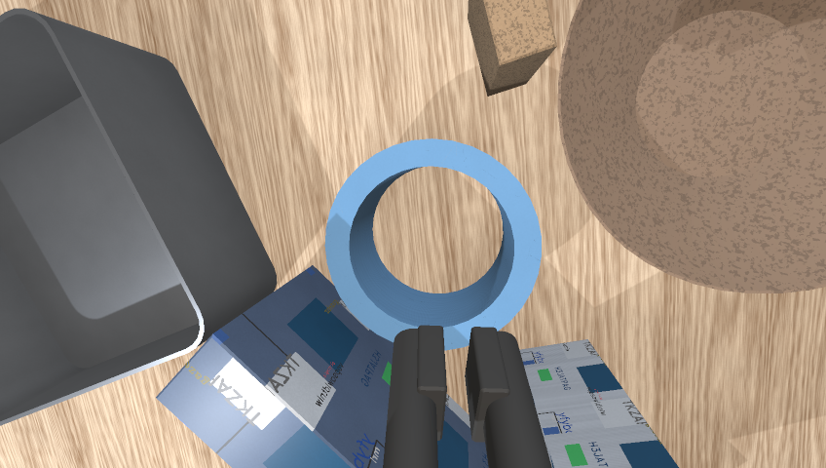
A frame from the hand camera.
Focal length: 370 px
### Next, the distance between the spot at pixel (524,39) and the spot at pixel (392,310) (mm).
130 mm.

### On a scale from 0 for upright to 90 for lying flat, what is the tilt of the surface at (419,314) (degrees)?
0°.

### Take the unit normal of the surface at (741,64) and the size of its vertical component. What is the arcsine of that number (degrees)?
90°.

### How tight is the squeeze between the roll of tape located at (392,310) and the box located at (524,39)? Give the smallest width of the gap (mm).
29 mm.

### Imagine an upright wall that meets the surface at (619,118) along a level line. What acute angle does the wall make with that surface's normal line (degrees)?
40°.

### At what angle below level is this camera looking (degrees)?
77°.

